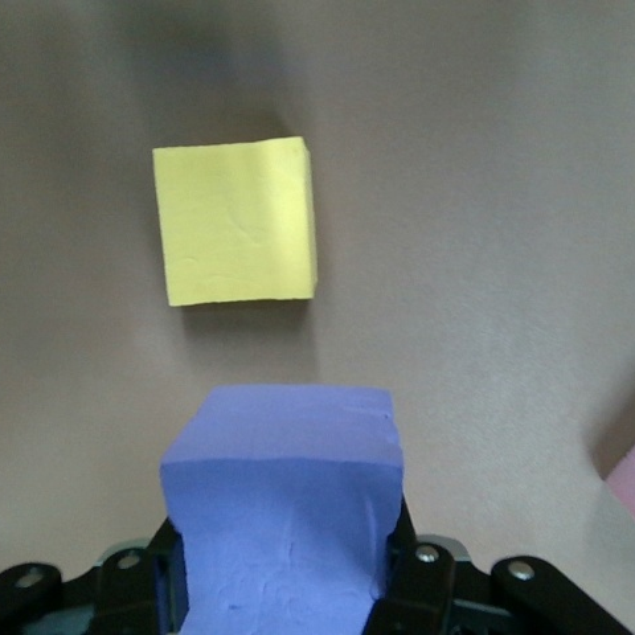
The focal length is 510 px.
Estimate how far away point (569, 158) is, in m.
0.248
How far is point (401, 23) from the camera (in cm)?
23.9
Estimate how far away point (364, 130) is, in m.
0.250
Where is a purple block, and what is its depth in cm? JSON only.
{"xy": [281, 476], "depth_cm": 12.3}
